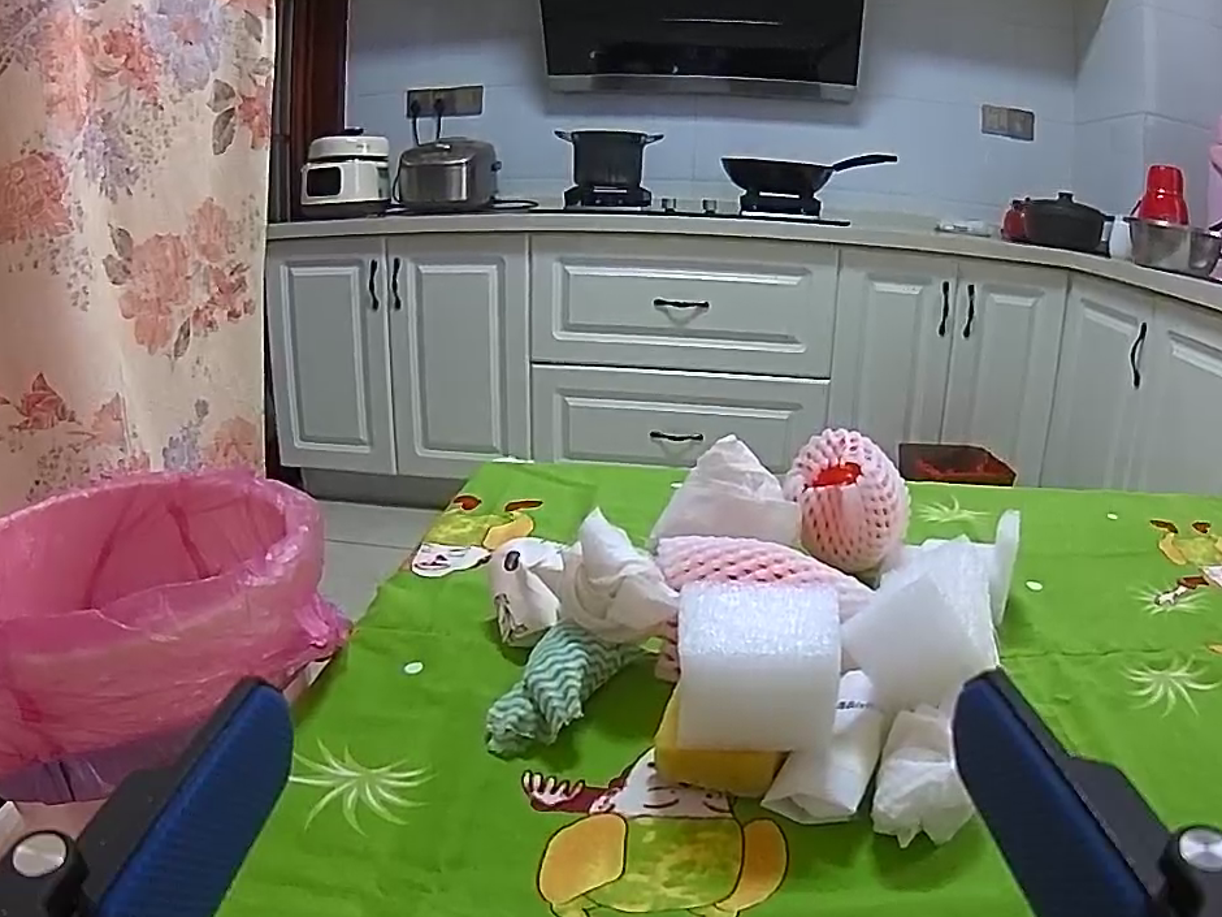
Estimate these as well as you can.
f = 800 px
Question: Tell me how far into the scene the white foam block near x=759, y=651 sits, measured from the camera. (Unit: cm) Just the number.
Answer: 30.6

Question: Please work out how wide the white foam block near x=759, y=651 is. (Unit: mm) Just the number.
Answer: 63

